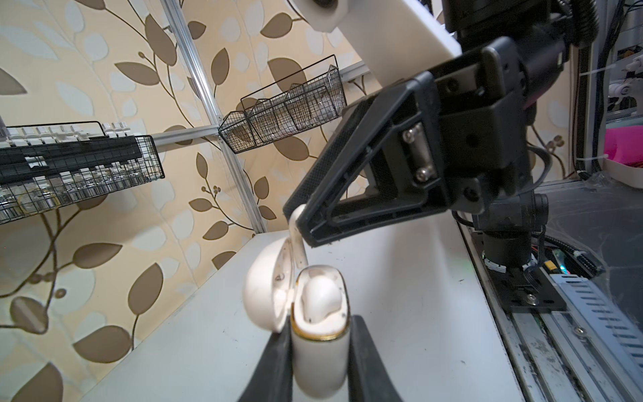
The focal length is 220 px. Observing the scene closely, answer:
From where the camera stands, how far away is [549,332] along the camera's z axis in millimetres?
278

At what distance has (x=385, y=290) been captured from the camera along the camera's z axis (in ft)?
1.405

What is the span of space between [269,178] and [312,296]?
838mm

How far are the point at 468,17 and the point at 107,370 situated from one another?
31.18 inches

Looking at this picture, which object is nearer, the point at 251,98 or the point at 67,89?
the point at 67,89

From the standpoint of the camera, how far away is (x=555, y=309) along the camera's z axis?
294mm

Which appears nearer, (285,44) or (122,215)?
(122,215)

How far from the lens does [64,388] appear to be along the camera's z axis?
42.9 cm

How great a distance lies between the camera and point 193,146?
760 millimetres

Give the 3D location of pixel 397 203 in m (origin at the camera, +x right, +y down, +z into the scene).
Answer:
(0.041, 0.001, 0.120)

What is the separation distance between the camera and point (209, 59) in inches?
31.09

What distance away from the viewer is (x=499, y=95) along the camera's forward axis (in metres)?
0.091

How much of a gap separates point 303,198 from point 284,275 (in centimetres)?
4.1

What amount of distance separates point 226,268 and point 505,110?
0.772 meters

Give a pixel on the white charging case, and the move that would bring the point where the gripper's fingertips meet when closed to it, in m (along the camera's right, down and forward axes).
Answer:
(320, 362), offset (0.001, -0.001, -0.020)

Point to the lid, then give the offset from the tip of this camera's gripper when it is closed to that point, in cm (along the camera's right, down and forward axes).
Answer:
(265, 295), offset (-1.8, -2.1, -1.9)

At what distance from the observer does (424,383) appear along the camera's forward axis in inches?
10.73

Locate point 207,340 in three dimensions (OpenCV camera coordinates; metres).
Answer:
(-0.230, 0.266, 0.456)

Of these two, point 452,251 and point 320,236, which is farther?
point 452,251
